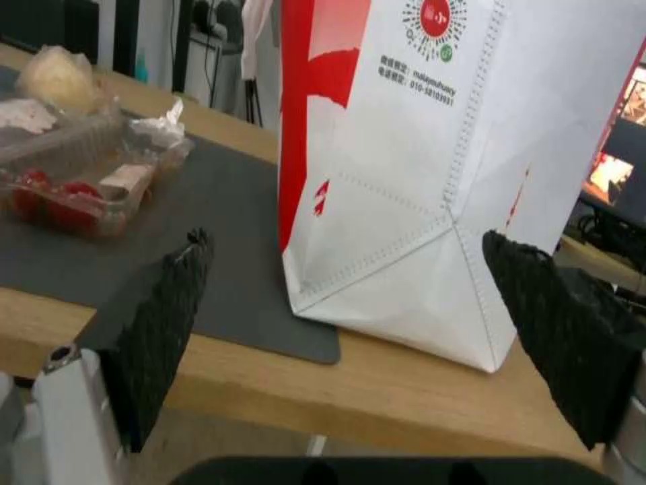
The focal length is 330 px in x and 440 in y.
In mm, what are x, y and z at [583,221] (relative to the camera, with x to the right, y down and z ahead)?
(942, -61, 1167)

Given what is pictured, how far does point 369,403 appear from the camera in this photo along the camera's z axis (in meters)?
0.260

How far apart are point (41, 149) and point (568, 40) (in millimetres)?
427

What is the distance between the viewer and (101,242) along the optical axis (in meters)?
0.265

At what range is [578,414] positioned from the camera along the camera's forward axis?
0.088 meters

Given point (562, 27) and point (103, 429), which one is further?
point (562, 27)

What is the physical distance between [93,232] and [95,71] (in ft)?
1.841

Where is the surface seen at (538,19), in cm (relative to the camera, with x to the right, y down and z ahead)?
(15.2, -11.8, 22.6)

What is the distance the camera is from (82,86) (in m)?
0.417

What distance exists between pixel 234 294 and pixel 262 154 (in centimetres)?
37.6

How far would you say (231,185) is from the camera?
1.465 feet

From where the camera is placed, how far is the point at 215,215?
367mm

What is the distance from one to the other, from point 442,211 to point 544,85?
0.321ft

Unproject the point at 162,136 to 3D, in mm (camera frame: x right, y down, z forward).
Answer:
(-216, -109, 438)

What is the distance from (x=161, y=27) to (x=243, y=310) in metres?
1.211

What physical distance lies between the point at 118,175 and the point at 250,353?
209 mm

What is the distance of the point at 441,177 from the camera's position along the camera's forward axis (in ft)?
0.820

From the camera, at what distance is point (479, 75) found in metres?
0.235

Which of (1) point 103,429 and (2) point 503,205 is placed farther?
(2) point 503,205

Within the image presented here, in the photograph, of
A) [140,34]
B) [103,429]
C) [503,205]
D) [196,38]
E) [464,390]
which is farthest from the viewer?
[196,38]

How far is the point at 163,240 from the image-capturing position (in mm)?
295

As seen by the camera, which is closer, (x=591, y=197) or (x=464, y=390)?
(x=464, y=390)

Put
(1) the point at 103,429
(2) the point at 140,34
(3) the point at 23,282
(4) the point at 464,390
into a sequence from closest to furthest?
(1) the point at 103,429, (3) the point at 23,282, (4) the point at 464,390, (2) the point at 140,34
